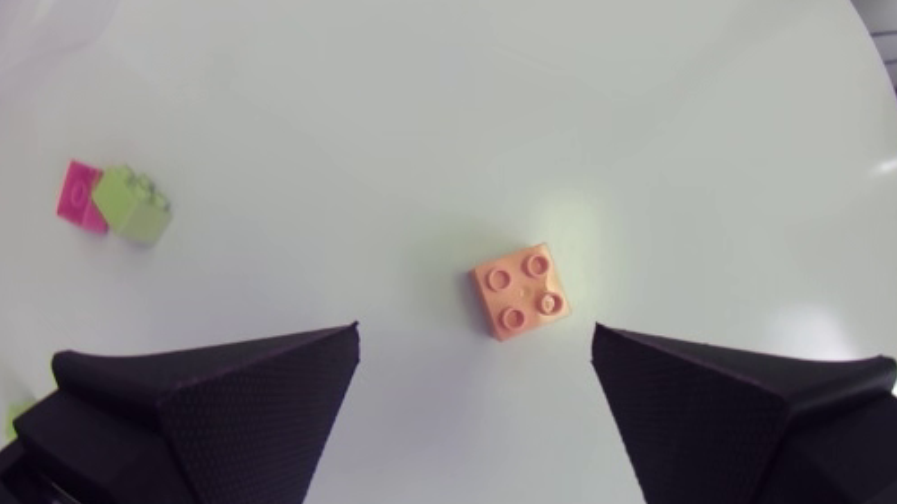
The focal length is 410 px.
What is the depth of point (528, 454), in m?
0.166
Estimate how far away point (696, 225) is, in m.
0.194
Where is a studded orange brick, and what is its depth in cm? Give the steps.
Position in the image: (519, 284)
Edge pixels: (507, 254), (534, 329)
Span in pixels = sqrt((534 - 507)**2 + (329 - 254)**2) = 80 px
Actual span ~ 3.1 cm
Depth = focal length * actual span / span in pixels = 410 * 3.1 / 80 = 15.9 cm
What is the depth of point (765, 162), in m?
0.208
